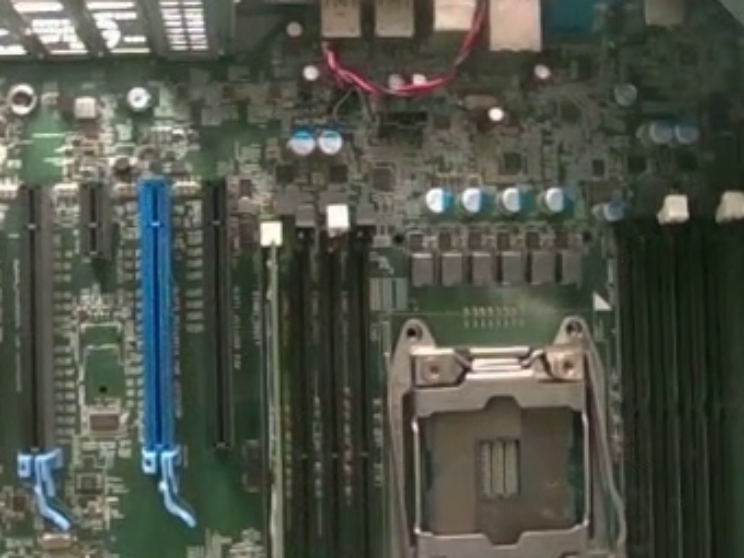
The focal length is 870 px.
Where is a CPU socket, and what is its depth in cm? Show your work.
Position in the image: (502, 493)
Opposite edges: (390, 471), (610, 463)
Apparent span = sqrt((610 - 390)**2 + (471 - 463)**2) = 220 px
Real span ~ 7.7 cm
Distance = focal length * real span / apparent span = 870 * 7.7 / 220 = 30.4 cm
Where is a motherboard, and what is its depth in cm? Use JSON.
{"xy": [202, 340], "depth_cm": 29.6}
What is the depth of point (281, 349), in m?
0.296
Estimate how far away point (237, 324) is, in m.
0.298
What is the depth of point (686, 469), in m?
0.298
